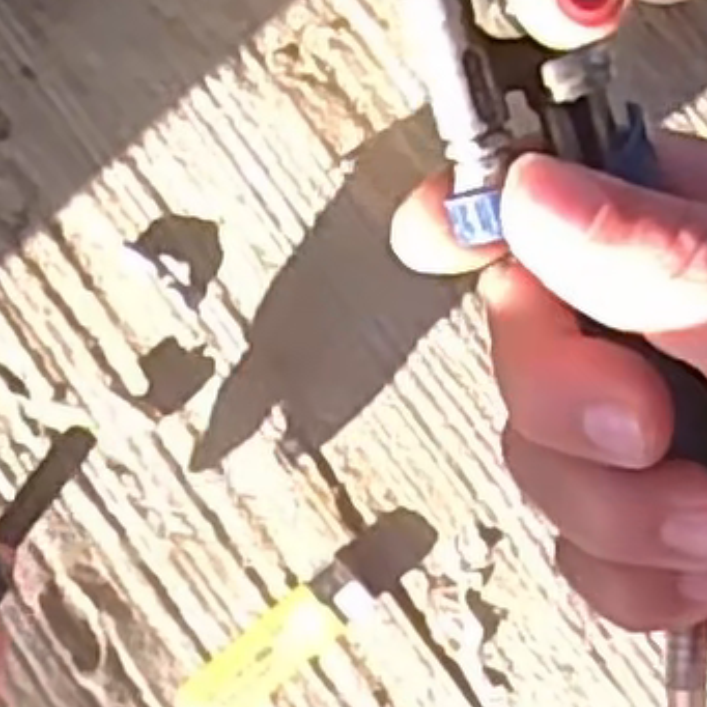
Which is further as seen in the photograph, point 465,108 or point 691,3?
point 691,3

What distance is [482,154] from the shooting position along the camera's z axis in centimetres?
24.5

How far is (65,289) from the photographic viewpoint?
55.9 centimetres

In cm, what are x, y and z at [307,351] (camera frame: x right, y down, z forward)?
(-1.8, -0.1, 54.8)

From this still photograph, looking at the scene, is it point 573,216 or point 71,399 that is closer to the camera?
point 573,216

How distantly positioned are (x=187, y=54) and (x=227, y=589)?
213 millimetres

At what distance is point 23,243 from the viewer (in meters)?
0.563

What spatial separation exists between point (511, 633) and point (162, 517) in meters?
0.144

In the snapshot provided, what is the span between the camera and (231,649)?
1.762ft

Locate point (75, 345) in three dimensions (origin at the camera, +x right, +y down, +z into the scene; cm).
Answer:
(-11.1, -0.3, 55.8)

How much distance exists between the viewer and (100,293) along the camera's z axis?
0.558 m

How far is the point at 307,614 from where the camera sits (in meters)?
0.535

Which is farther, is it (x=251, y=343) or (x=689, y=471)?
(x=251, y=343)

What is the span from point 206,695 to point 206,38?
259 millimetres

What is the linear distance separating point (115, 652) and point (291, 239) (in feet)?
0.577

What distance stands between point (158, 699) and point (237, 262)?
0.570ft

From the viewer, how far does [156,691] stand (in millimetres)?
539

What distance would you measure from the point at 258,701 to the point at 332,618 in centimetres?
4.3

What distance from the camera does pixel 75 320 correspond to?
1.832ft

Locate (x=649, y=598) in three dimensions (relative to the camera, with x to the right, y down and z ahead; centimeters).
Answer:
(5.7, 4.7, 26.3)

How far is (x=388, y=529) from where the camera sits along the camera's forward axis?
539 millimetres
